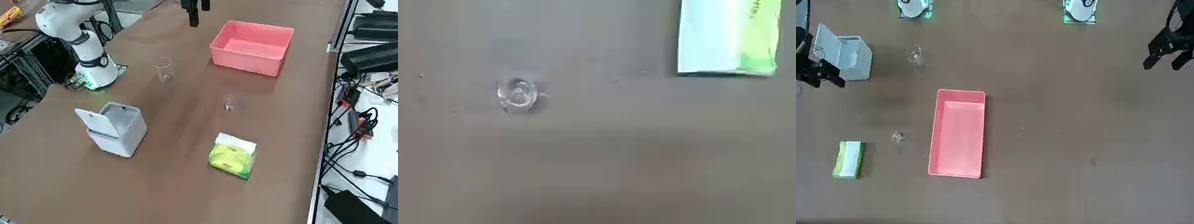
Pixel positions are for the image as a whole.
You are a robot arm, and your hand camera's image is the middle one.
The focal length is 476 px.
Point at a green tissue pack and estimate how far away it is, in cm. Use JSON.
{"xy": [735, 6], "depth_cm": 45.6}
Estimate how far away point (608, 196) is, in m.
0.56
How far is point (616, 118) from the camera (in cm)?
54.8
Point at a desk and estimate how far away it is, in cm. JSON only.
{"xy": [591, 207], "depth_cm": 56.7}
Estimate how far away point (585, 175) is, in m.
0.56
